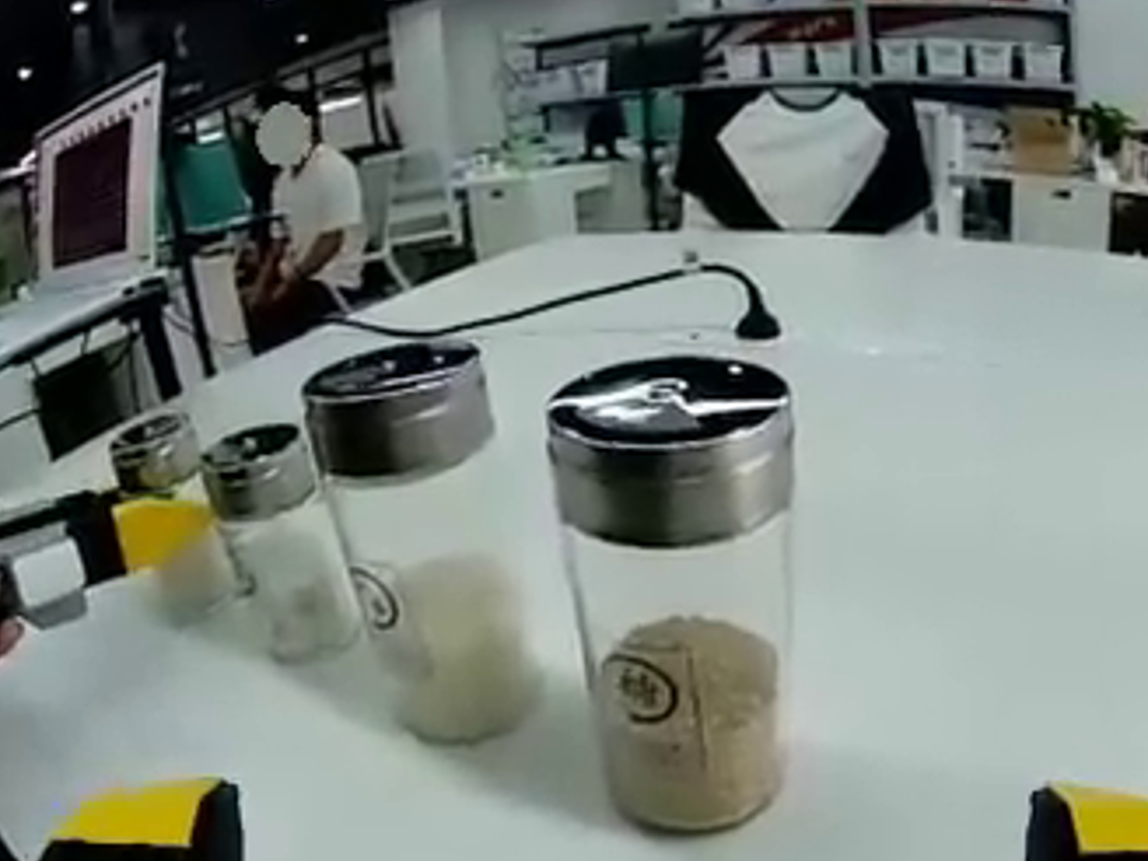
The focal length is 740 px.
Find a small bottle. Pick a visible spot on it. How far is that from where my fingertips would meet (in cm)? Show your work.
Where the fingertips would meet: at (695, 764), depth ≈ 12.8 cm
Small bottle: at (666, 449), depth ≈ 14.2 cm
Ahead = object depth - fingertip depth = 14.2 - 12.8 = 1.4 cm
Right of the fingertips ≈ -0.5 cm
Down from the fingertips ≈ -5.8 cm
Distance = √(ahead² + right² + down²) = √(1.4² + (-0.5)² + (-5.8)²) = 6.0 cm
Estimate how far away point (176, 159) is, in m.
1.536
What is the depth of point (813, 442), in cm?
41.1
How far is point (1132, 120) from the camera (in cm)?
236.3
